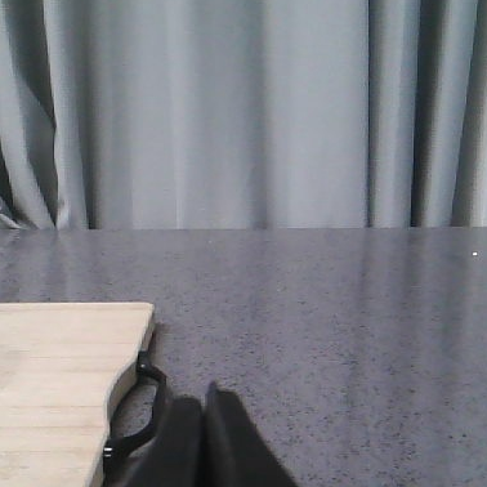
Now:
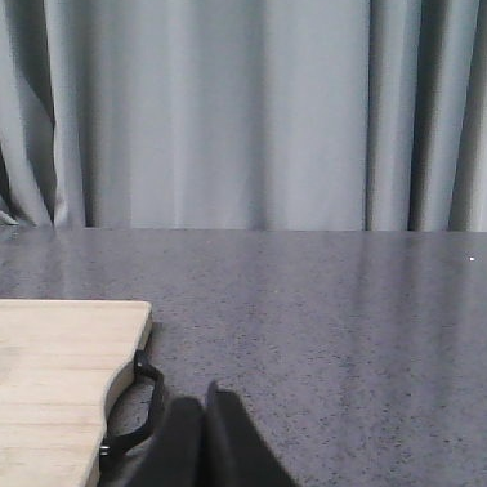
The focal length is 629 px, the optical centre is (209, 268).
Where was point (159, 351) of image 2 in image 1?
[161, 352]
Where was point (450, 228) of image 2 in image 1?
[452, 224]
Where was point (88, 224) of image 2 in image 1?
[90, 226]
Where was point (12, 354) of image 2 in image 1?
[15, 358]
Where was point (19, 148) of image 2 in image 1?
[21, 152]
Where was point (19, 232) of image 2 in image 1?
[22, 236]
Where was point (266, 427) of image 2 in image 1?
[269, 426]
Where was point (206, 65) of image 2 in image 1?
[205, 65]
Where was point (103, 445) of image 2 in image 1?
[107, 446]
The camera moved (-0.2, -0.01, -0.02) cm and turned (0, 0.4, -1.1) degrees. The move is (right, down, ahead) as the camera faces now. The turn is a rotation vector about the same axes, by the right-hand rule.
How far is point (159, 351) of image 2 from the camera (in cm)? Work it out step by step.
Same point in image 1: (161, 352)
Lens distortion: small
Corrected for the turn = (161, 352) rotated by (0, -0.4, 1.1) degrees = (155, 351)
Parallax in x = 155 − 159 = -4 px, too small to triangulate
Depth by eye ≈ 43.0 cm
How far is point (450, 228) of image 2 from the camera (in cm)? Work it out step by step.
Same point in image 1: (452, 224)
Lens distortion: small
Corrected for the turn = (452, 224) rotated by (0, -0.4, 1.1) degrees = (448, 229)
Parallax in x = 448 − 450 = -2 px, too small to triangulate
Depth by eye ≈ 79.3 cm
